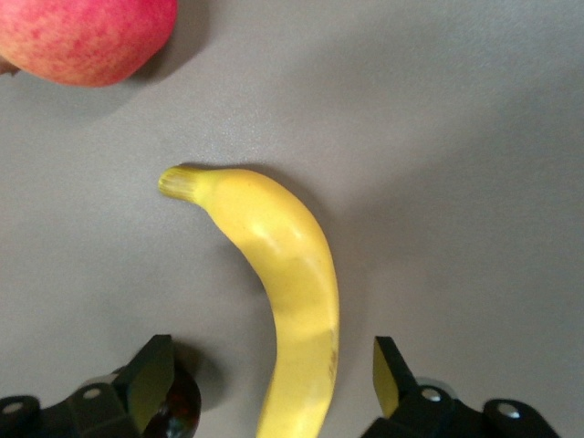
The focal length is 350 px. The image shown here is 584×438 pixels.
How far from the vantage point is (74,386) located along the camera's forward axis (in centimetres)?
24.2

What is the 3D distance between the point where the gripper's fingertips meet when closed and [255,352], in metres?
0.062

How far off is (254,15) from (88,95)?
9.8 cm

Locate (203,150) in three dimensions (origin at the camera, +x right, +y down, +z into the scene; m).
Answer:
(-0.049, -0.039, 0.190)

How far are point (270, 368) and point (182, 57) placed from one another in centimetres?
18.7

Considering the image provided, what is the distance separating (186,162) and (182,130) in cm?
1.7

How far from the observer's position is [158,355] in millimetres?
136

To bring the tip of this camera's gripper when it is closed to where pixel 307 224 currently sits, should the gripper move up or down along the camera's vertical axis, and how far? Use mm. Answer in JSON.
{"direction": "up", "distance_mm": 62}

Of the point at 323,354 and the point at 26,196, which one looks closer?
the point at 323,354

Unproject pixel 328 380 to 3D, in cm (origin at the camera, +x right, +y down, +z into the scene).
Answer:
(1.8, 8.2, 18.2)

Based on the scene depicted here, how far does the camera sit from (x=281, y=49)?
172mm

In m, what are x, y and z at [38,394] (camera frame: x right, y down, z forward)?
(-0.180, 0.121, 0.247)

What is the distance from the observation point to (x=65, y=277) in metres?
0.219

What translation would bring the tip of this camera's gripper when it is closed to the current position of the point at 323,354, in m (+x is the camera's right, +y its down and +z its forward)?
(0.024, 0.003, 0.011)

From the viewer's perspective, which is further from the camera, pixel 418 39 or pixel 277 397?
pixel 277 397

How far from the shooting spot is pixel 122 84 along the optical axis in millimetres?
184

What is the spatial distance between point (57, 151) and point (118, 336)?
0.390 ft

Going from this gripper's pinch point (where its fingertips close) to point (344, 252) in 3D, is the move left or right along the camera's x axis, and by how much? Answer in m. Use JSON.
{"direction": "right", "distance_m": 0.038}

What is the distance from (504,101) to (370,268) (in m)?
0.107

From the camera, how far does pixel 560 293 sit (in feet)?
0.633

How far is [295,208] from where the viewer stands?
6.64 inches

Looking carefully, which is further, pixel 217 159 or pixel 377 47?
pixel 217 159

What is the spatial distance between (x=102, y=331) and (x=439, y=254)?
0.700 feet

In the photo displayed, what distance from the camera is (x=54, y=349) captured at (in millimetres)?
235

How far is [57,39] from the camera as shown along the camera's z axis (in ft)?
0.401
